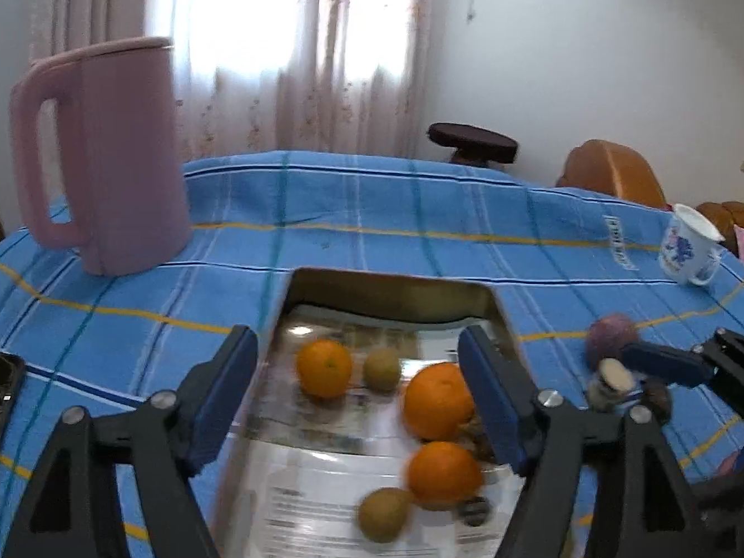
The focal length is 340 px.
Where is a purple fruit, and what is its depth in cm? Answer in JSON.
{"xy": [611, 332], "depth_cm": 19.7}
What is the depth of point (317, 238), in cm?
35.0
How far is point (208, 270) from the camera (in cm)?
28.8
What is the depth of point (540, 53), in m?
1.891
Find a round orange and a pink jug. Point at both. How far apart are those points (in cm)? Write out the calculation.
Round orange: pixel (324, 363), depth ≈ 17.4 cm
Pink jug: pixel (120, 159), depth ≈ 23.1 cm
Difference across the image ≈ 22.7 cm
Depth difference = 23.1 - 17.4 = 5.7 cm
Total distance = √(difference across the image² + depth difference²) = √(22.7² + 5.7²) = 23.4 cm
